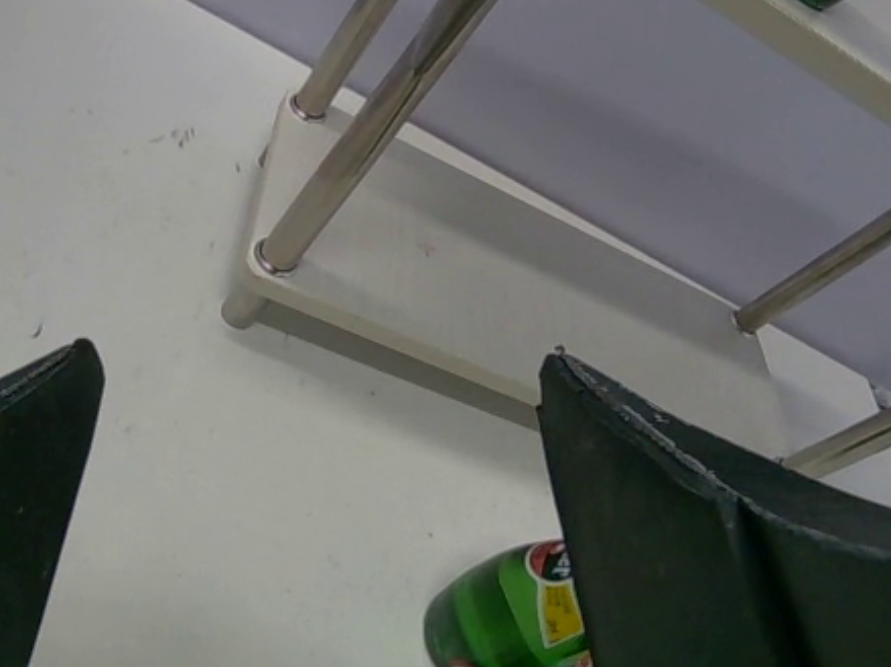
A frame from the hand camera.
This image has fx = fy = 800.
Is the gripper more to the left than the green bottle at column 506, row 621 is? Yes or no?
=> Yes.
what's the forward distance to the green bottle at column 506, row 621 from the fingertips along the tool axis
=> 4.5 cm.
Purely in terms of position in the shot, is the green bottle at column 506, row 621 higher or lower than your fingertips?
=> Lower.
